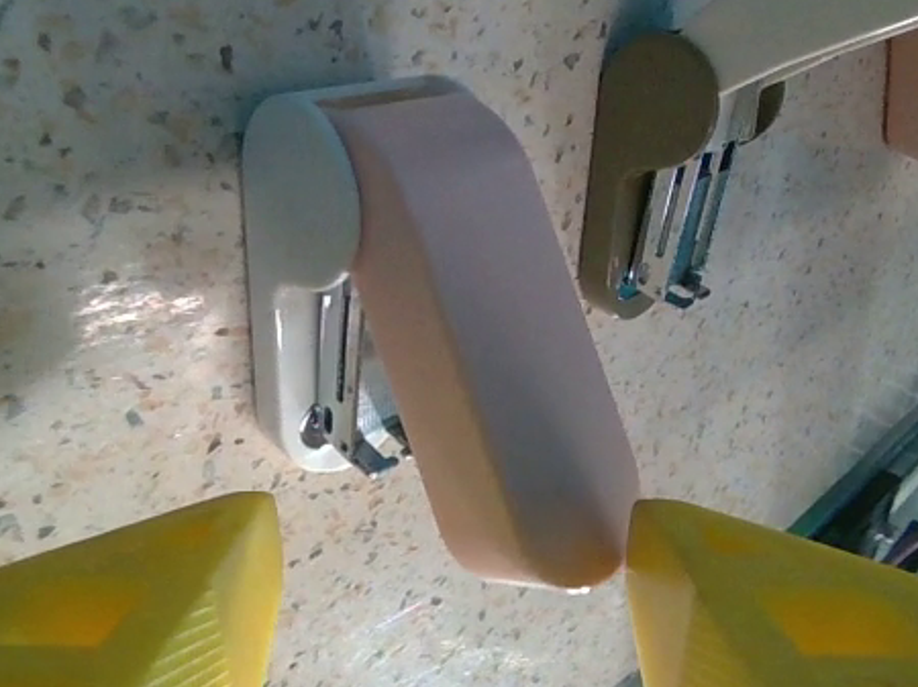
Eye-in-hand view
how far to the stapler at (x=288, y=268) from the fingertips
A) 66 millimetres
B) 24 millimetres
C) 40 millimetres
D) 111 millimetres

C)

